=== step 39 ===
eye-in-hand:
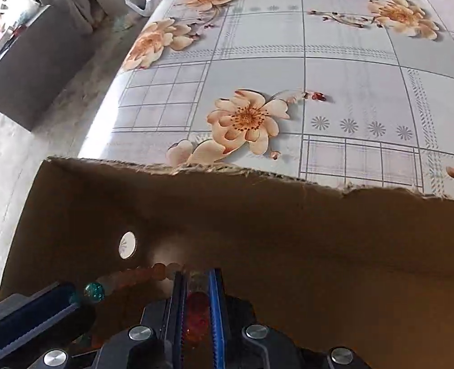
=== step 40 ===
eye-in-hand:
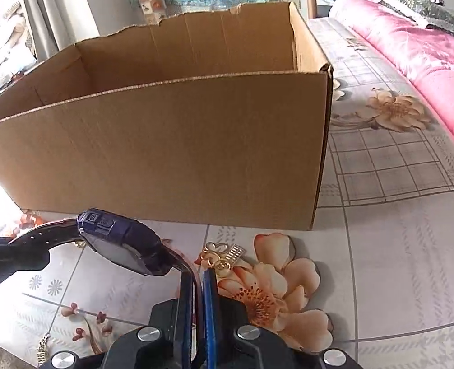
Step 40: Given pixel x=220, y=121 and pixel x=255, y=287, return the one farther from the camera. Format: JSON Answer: {"value": "pixel x=255, y=287"}
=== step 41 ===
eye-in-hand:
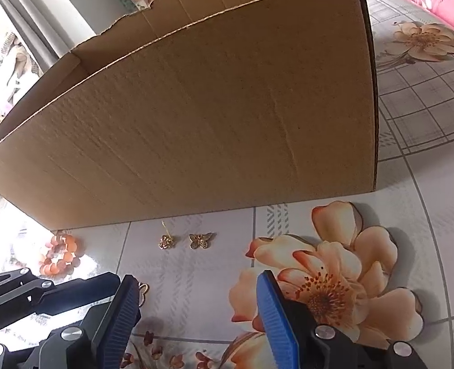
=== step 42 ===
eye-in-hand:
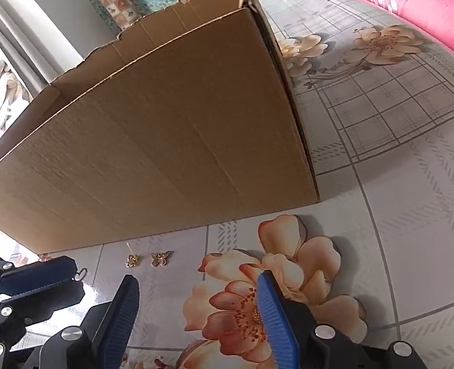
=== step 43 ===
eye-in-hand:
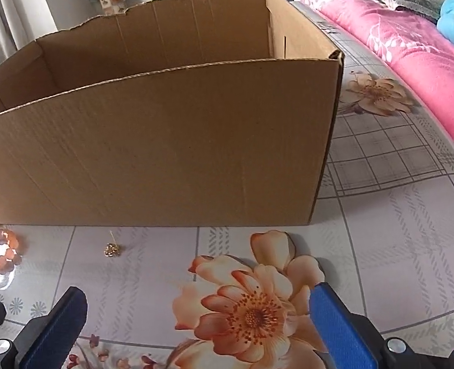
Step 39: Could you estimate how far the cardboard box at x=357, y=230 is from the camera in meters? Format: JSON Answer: {"value_m": 0.108}
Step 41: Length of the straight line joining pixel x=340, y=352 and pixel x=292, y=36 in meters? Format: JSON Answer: {"value_m": 0.098}
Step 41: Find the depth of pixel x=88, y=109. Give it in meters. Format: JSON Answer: {"value_m": 0.112}
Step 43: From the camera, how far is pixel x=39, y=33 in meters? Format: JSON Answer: {"value_m": 1.314}
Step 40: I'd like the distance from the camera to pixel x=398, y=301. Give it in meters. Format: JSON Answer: {"value_m": 0.131}
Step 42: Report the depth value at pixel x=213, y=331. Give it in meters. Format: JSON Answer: {"value_m": 0.129}
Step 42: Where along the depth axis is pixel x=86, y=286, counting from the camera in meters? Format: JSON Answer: {"value_m": 0.190}
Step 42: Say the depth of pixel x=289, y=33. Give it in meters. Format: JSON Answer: {"value_m": 0.338}
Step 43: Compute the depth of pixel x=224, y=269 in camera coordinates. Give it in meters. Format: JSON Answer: {"value_m": 0.161}
